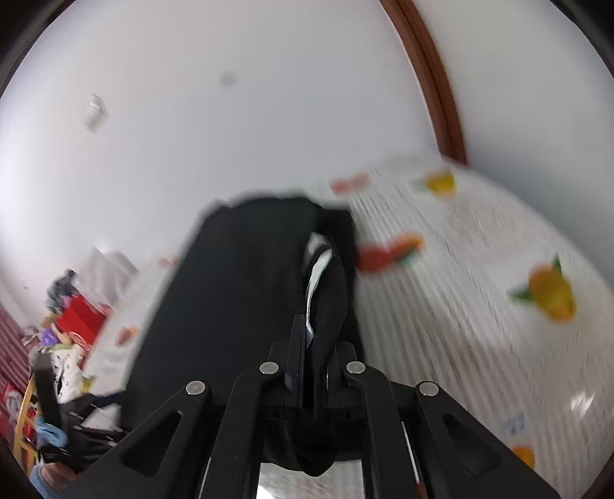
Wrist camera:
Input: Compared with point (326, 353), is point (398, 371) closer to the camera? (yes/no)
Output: no
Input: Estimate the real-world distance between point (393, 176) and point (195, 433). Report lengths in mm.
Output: The estimated distance from point (195, 433) to point (393, 176) is 460 mm.
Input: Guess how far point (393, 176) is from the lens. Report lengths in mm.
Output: Point (393, 176) is at a depth of 413 mm.
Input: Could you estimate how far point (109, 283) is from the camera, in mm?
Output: The z-distance from the camera to point (109, 283) is 588 mm.
